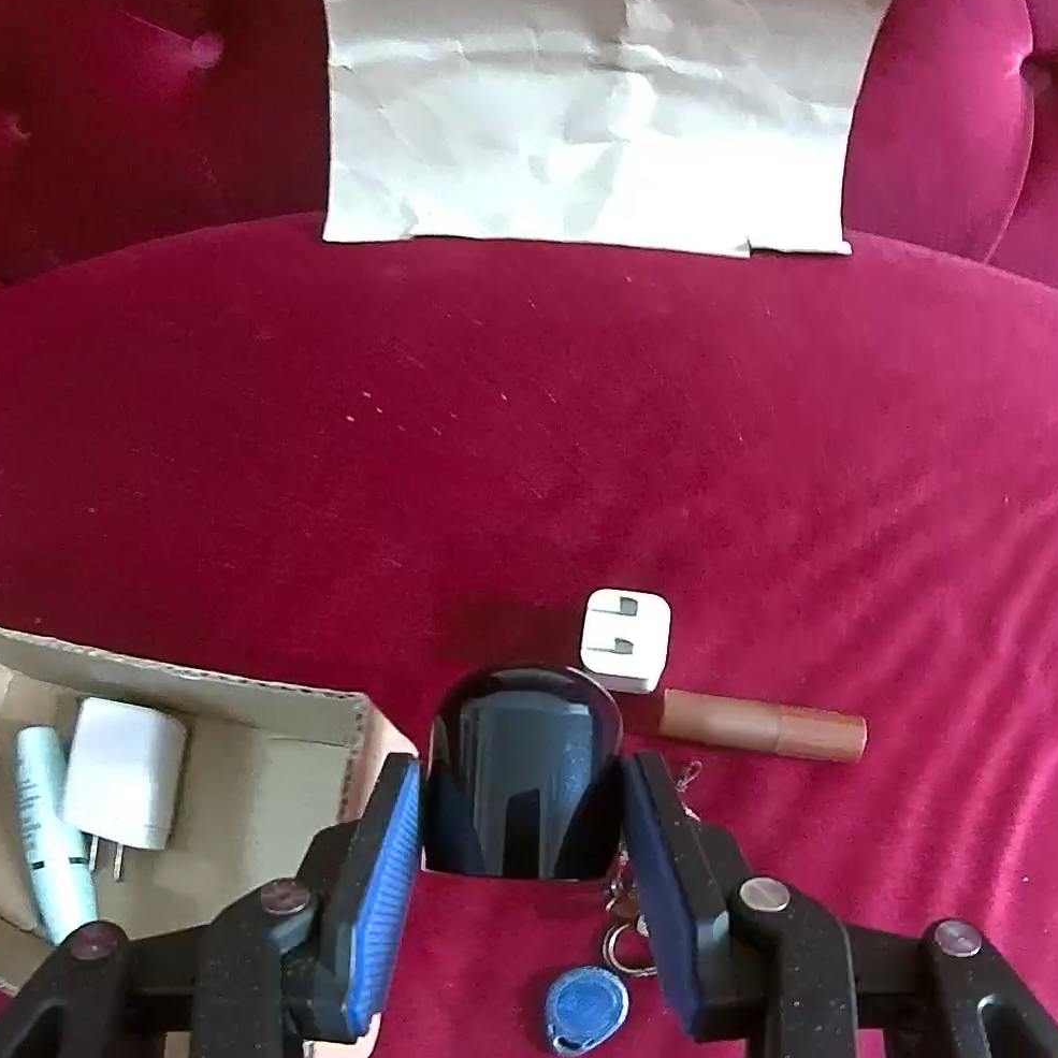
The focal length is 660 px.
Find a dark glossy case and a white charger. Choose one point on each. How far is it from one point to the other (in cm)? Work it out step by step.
Dark glossy case: at (522, 769), depth ≈ 11.1 cm
White charger: at (125, 774), depth ≈ 19.3 cm
Gap across the image ≈ 14.2 cm
Depth gap = 19.3 - 11.1 = 8.2 cm
Distance = √(gap across the image² + depth gap²) = √(14.2² + 8.2²) = 16.4 cm
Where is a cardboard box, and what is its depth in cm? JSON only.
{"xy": [280, 748], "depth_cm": 22.0}
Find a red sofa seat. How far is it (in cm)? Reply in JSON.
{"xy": [968, 608], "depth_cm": 22.5}
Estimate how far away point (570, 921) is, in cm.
19.7
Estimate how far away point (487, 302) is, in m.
0.303
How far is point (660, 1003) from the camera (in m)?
0.184
